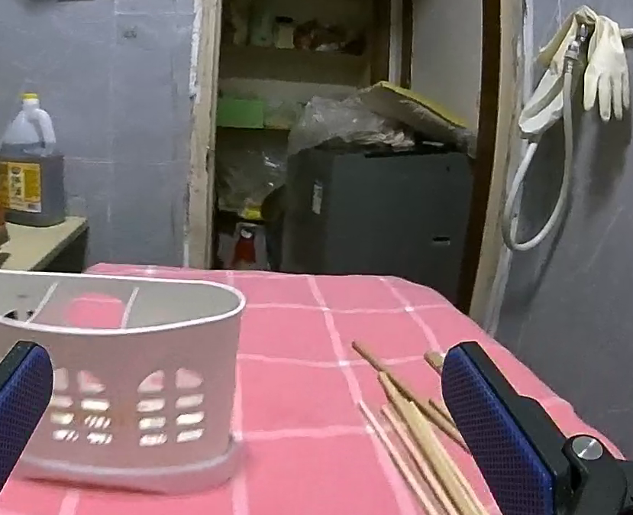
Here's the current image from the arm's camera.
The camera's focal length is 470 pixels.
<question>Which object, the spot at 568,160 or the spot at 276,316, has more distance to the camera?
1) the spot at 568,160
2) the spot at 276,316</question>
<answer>1)</answer>
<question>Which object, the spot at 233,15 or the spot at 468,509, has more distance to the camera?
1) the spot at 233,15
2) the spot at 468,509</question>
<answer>1)</answer>
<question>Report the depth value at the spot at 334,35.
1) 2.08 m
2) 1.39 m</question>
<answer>1)</answer>
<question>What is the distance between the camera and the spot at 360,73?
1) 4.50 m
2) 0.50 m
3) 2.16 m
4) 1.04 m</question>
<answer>3)</answer>
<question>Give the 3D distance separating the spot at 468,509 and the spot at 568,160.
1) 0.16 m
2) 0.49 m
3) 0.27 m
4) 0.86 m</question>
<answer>4)</answer>
